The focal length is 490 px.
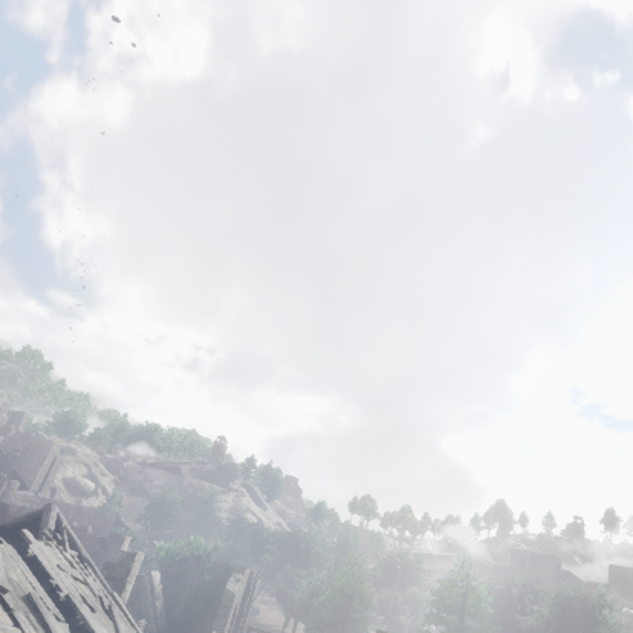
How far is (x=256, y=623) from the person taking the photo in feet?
202

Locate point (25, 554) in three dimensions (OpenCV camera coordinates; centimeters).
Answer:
(-755, 628, 1255)

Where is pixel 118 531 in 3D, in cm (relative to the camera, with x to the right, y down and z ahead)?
(-1745, 1934, 4261)

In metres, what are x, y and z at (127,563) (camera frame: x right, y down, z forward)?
(-8.95, 11.92, 22.78)

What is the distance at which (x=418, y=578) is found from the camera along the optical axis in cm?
5785

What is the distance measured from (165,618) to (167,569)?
11.8 ft

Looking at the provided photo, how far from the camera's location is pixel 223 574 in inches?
1564

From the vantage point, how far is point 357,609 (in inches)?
1254

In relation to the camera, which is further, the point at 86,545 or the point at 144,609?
the point at 86,545

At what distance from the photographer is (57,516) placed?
16.6 meters

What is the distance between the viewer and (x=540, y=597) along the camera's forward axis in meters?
54.4

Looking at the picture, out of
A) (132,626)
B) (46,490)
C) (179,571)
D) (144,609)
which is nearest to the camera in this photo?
(132,626)

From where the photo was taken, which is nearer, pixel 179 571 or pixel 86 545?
pixel 86 545

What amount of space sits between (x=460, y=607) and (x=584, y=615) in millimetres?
19087

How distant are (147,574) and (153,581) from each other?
2.33 feet

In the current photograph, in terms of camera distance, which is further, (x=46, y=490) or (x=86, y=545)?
(x=46, y=490)

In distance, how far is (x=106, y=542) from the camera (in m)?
35.9

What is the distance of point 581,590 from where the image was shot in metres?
46.8

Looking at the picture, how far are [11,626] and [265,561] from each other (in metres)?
66.8

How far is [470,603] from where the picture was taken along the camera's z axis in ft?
118

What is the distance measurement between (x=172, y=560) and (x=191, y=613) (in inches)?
182

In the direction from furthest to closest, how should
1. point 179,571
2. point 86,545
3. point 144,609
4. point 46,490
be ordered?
point 46,490 → point 179,571 → point 86,545 → point 144,609

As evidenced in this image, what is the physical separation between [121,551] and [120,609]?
23.6 metres
